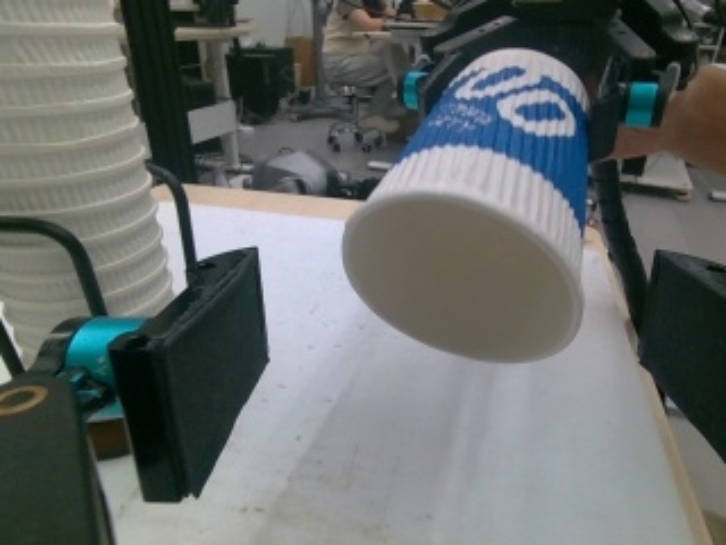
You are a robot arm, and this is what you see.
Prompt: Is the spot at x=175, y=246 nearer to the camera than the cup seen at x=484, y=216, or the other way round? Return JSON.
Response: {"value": "cup seen at x=484, y=216"}

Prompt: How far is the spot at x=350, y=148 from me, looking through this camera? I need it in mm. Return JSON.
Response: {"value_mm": 3325}

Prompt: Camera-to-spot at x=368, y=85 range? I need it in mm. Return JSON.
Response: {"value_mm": 3036}

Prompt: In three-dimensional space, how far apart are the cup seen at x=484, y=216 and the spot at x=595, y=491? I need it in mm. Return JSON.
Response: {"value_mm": 196}

